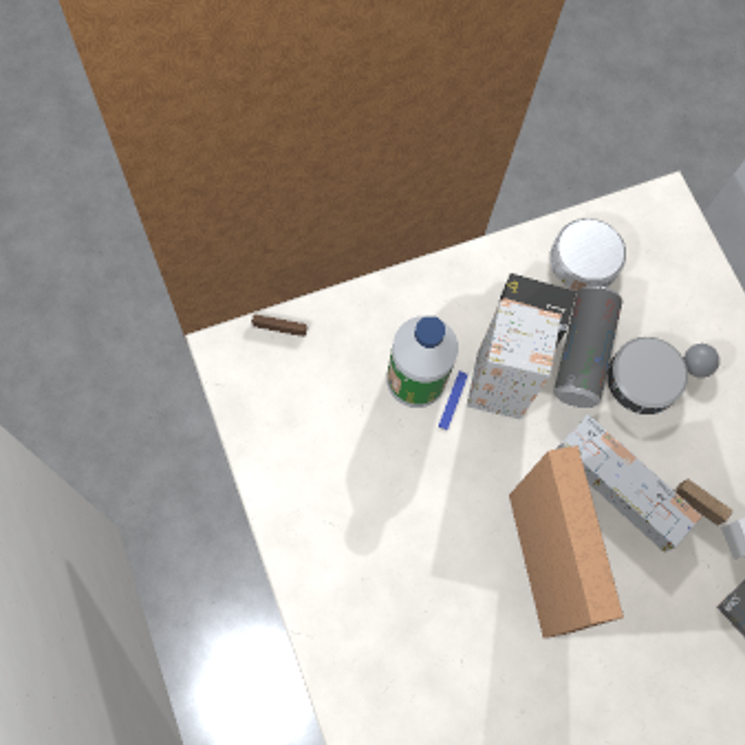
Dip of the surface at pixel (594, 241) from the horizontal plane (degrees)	0
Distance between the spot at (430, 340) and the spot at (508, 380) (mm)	96
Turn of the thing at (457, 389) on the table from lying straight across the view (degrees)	69
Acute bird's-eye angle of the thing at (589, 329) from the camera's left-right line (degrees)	74
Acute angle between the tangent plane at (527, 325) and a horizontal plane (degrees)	0
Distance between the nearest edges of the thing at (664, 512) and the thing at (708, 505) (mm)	11
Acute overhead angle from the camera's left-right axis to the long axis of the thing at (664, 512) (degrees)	44
